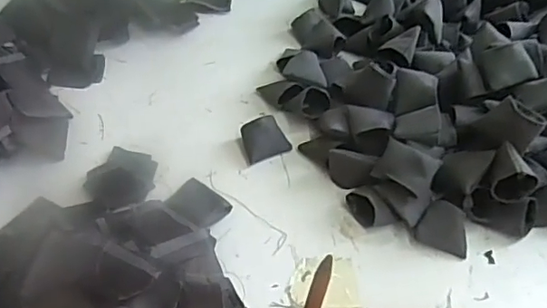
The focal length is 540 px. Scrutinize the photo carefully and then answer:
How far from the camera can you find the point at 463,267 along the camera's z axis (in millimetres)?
457

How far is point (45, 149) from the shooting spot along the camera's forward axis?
47.2cm

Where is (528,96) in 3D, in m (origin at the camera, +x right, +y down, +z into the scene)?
(0.210, -0.047, 0.490)

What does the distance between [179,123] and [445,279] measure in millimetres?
274

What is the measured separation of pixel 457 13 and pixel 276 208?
33.2 centimetres

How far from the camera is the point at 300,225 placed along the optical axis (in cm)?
46.4

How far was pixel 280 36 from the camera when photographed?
2.045 feet

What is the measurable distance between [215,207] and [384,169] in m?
0.144

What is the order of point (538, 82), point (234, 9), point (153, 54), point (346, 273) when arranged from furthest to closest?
1. point (234, 9)
2. point (153, 54)
3. point (538, 82)
4. point (346, 273)

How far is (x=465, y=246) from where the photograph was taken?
462 millimetres

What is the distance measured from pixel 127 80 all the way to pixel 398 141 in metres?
0.279

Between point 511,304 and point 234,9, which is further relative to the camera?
point 234,9

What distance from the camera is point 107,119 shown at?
519 millimetres

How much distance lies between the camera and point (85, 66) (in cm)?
55.7

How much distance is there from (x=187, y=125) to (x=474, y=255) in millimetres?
277

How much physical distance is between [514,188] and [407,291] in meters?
0.114

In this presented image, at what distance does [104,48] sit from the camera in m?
0.573

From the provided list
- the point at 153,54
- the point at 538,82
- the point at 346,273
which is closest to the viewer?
the point at 346,273

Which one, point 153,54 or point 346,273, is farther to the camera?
point 153,54

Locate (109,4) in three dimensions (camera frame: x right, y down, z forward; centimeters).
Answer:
(-18.5, -16.9, 59.4)

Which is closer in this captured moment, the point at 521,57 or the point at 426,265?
the point at 426,265

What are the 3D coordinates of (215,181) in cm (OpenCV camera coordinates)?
(-5.2, 2.5, 48.1)

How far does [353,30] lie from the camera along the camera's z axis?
613mm
